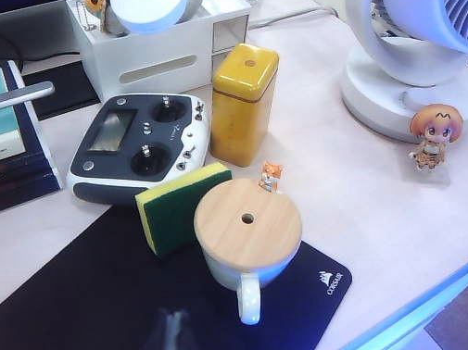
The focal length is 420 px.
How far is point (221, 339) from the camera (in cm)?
40.8
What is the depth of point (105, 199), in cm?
49.0
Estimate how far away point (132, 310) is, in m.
0.42
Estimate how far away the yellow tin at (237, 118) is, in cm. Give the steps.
True span ≈ 15.4 cm
Endpoints: (229, 162), (251, 44)
Span in the image = √((251 - 229)² + (162 - 44)²) = 120 px
Distance from the camera = focal length × true span / span in the image = 420 × 15.4 / 120 = 53.9 cm
